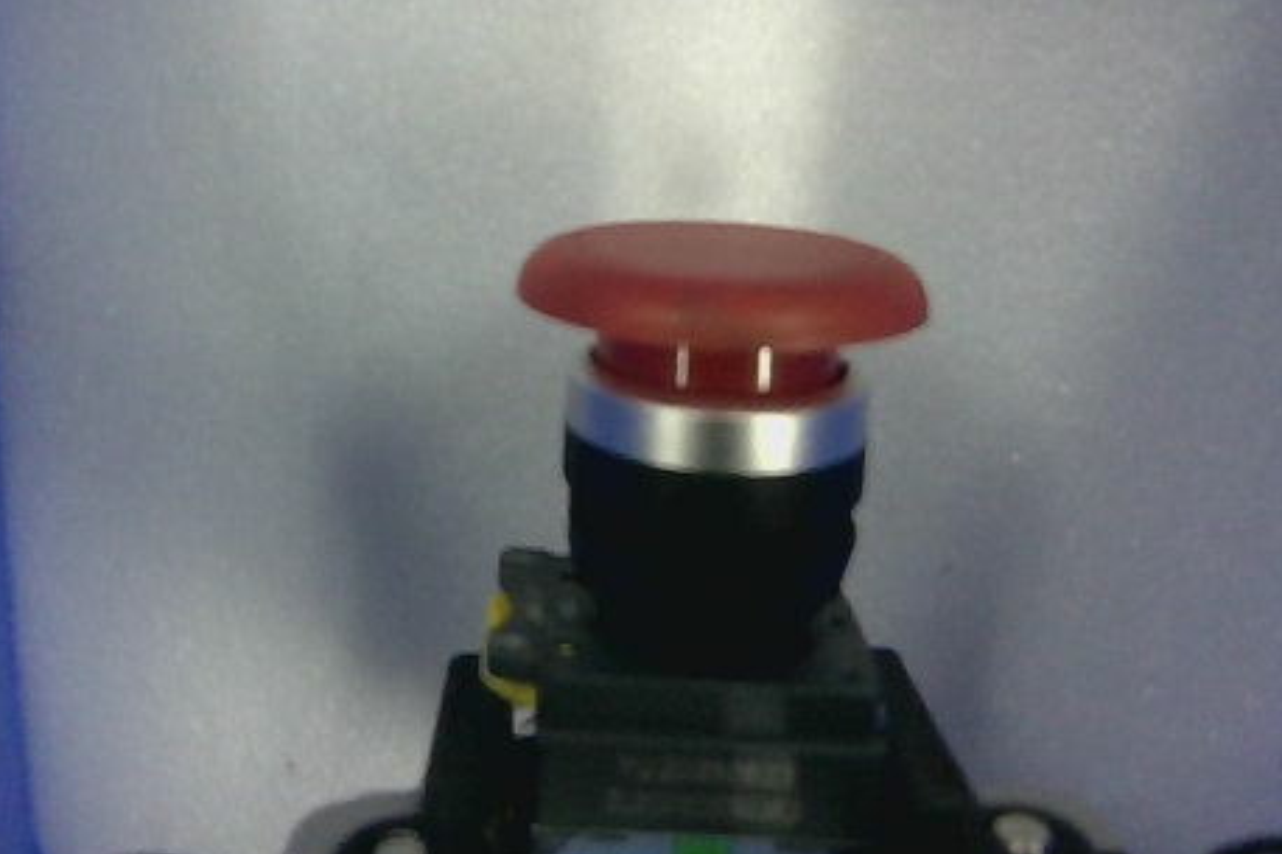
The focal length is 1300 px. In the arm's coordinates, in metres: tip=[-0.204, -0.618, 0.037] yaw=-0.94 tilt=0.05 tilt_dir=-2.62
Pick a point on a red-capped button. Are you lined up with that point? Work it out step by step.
Red-capped button: at (729, 312)
Where the gripper would land: (672, 732)
Gap right in the image ≈ 0.004 m
Gap up in the image ≈ 0.058 m
Image right, in the arm's axes = (cos(yaw), sin(yaw)) = (cos(-0.94), sin(-0.94)) = (0.590, -0.808)
Image up, in the arm's axes = (-sin(yaw), cos(yaw)) = (0.808, 0.590)
Move = gap right × image right + gap up × image up = 0.004 × (0.590, -0.808) + 0.058 × (0.808, 0.590) = (0.049, 0.031) m
New position = tip + move = (-0.204, -0.618) + (0.049, 0.031) = (-0.155, -0.587) m
Length of the move = √(0.049² + 0.031²) = 0.058 m
Lined up (within 0.02 m)? 0.058 ≥ 0.02, so no
